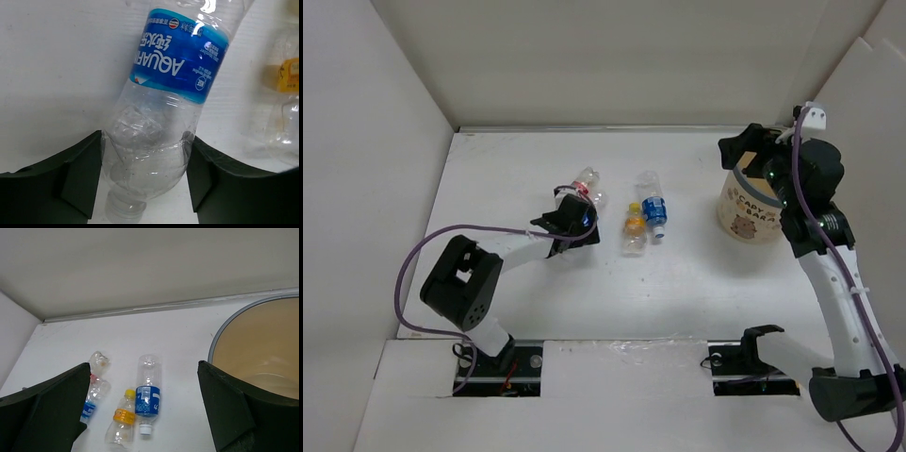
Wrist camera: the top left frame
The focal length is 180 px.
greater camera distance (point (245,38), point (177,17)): point (245,38)
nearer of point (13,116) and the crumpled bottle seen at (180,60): the crumpled bottle seen at (180,60)
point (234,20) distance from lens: 6 inches
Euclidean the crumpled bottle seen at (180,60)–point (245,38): 3 inches
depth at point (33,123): 6 inches
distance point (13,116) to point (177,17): 6 inches
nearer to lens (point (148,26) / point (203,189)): point (203,189)
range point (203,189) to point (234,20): 6 inches
